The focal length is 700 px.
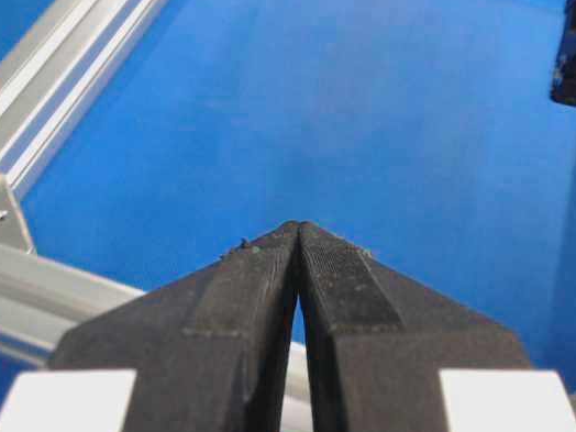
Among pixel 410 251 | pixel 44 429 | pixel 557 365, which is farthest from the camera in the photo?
pixel 410 251

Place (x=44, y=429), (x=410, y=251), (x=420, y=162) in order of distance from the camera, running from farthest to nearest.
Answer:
(x=420, y=162) > (x=410, y=251) > (x=44, y=429)

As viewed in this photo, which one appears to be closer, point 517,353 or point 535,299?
point 517,353

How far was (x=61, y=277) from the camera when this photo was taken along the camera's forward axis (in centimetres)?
24.9

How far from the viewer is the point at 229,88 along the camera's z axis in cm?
32.7

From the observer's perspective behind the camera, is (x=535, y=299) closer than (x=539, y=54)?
Yes

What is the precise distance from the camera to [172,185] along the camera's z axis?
29.3cm

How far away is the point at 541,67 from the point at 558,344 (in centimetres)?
15.1

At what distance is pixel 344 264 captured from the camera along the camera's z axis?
11.3 cm

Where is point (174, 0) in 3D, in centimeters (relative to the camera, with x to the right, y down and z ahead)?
(-5.9, -11.2, 36.1)

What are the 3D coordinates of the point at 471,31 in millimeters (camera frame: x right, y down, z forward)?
(94, -95, 358)

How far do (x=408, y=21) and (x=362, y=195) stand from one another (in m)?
0.117

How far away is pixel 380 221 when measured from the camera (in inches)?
11.32

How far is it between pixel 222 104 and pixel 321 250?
0.207m

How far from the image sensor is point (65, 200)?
0.286 meters

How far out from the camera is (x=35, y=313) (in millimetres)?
240

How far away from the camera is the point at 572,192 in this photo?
30.0 centimetres

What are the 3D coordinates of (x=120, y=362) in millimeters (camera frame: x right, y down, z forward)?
(-17, 15, 71)

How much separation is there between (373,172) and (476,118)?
0.198ft

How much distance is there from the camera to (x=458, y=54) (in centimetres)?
34.8

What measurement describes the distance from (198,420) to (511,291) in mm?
229

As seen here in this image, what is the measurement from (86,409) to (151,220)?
0.726 ft

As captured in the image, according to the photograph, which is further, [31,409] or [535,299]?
[535,299]
